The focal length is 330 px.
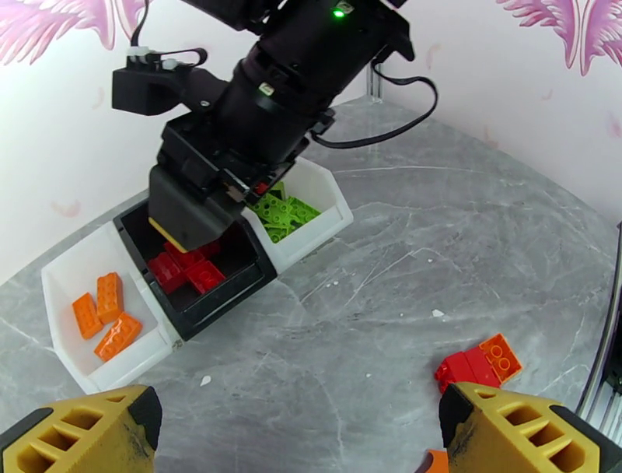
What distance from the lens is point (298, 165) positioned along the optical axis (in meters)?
0.405

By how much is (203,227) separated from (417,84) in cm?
72.7

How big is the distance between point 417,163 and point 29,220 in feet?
2.328

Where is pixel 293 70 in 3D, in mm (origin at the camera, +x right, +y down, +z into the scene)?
(-4, -85, 141)

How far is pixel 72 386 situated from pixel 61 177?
0.359 metres

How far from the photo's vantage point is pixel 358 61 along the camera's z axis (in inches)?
5.54

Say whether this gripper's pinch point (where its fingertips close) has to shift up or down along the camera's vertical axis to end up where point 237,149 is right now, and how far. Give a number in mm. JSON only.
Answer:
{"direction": "up", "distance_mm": 102}

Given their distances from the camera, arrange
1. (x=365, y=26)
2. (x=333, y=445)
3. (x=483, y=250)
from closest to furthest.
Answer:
(x=365, y=26)
(x=333, y=445)
(x=483, y=250)

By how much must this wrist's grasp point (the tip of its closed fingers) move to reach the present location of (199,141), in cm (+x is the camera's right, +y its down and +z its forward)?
(-5.8, -10.6, 7.5)

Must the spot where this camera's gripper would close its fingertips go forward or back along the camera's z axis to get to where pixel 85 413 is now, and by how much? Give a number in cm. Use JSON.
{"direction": "back", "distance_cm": 2.5}

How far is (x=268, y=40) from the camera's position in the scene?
0.454 feet

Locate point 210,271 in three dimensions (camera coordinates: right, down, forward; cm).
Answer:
(-10.5, 2.8, 36.3)

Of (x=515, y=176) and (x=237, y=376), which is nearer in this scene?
(x=237, y=376)

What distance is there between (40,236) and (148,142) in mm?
278

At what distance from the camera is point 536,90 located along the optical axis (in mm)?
458

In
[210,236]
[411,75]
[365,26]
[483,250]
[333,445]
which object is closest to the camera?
[365,26]

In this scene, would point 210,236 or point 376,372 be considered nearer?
point 210,236

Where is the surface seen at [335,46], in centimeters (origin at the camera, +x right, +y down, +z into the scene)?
(1.6, -9.3, 12.9)

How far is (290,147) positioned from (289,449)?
239 mm

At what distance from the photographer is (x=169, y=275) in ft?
1.177

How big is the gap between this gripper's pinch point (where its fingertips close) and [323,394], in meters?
0.205

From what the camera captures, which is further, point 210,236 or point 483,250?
point 483,250

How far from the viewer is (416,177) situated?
495mm

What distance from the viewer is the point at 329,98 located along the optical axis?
0.523ft

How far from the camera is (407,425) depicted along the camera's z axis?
244 mm

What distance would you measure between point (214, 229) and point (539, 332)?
0.353 metres

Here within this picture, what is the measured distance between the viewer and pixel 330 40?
0.127 metres
